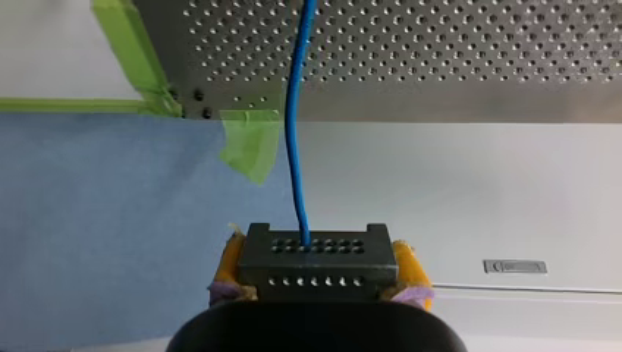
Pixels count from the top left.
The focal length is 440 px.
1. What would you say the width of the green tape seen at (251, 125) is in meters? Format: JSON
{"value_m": 0.065}
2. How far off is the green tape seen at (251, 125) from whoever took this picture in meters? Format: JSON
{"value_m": 0.532}
